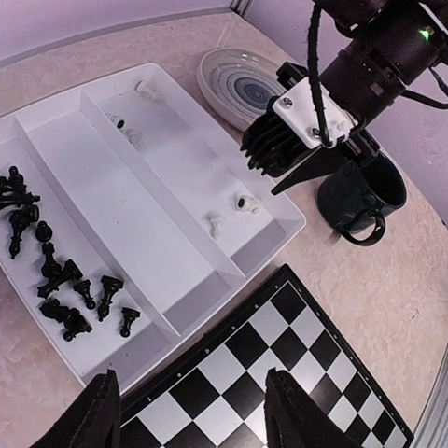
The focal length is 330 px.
fingertip plane to the mug near x=359, y=196 ... 25 cm
the mug near x=359, y=196 horizontal offset from tool tip ... Right: 19 cm
